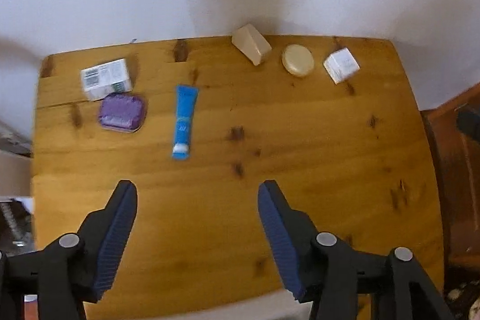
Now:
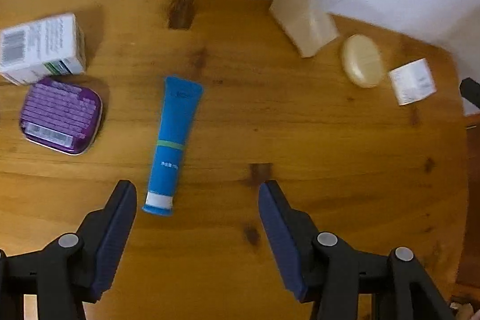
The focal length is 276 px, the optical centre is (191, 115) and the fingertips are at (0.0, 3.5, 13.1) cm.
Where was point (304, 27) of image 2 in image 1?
[250, 48]
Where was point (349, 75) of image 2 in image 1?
[288, 70]
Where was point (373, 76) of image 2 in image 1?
[306, 68]
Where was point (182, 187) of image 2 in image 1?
[192, 144]
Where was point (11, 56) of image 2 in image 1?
[91, 82]
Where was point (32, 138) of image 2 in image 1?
[106, 126]
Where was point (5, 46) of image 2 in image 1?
[86, 77]
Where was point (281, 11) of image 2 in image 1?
[236, 41]
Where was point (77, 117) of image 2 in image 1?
[132, 110]
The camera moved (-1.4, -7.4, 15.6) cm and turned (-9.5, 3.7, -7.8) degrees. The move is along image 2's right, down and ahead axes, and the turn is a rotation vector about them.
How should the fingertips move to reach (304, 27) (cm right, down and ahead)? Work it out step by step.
In image 1: (250, 48)
Lens distortion: too large to triangulate
Depth ≈ 20.2 cm
Right of the camera ≈ 9.1 cm
Down from the camera ≈ -7.2 cm
Offset = (right, down, depth) − fingertips = (9.1, -7.2, 20.2) − (0.0, 3.5, 13.1) = (9.1, -10.7, 7.1) cm
Between the fingers? no
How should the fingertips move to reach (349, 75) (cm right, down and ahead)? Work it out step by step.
In image 1: (288, 70)
Lens distortion: too large to triangulate
Depth ≈ 22.0 cm
Right of the camera ≈ 14.3 cm
Down from the camera ≈ -3.7 cm
Offset = (right, down, depth) − fingertips = (14.3, -3.7, 22.0) − (0.0, 3.5, 13.1) = (14.3, -7.2, 8.9) cm
Between the fingers? no
